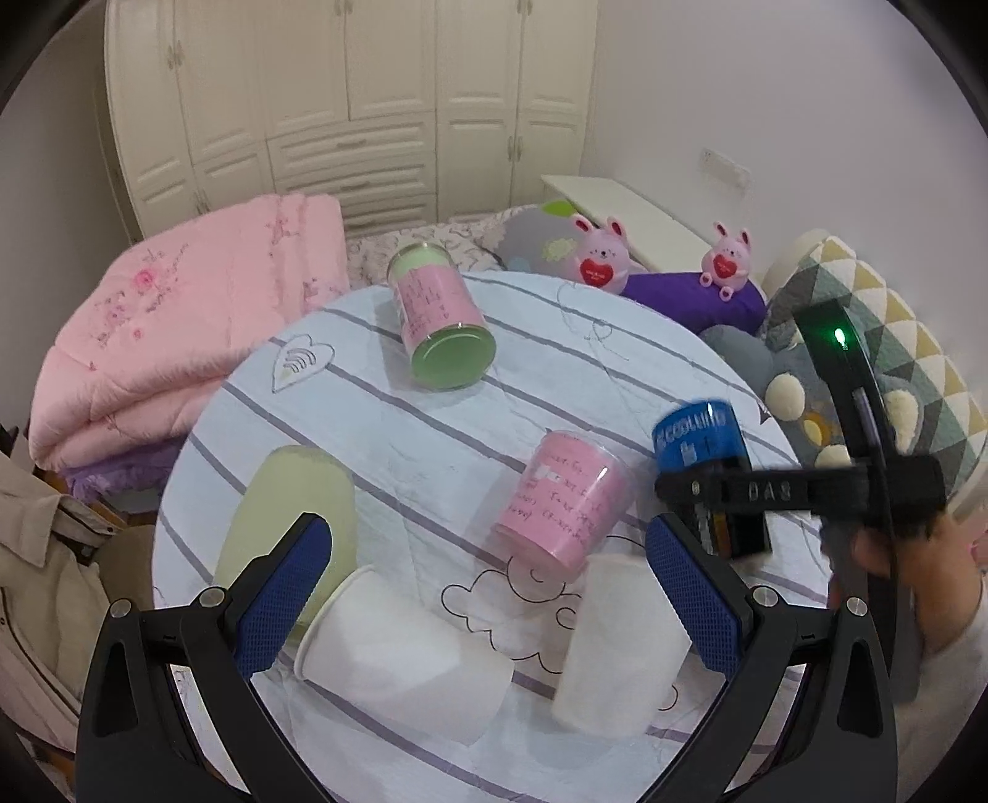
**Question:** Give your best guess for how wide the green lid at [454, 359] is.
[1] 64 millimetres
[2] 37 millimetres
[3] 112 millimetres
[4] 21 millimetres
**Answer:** 1

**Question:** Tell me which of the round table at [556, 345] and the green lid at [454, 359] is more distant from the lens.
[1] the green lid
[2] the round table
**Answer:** 2

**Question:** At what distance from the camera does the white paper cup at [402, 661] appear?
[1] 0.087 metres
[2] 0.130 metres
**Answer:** 2

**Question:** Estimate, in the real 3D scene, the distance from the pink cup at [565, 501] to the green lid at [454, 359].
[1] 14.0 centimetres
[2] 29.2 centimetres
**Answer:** 1

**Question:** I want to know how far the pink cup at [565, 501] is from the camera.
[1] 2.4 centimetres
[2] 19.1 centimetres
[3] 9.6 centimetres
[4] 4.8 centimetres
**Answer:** 2

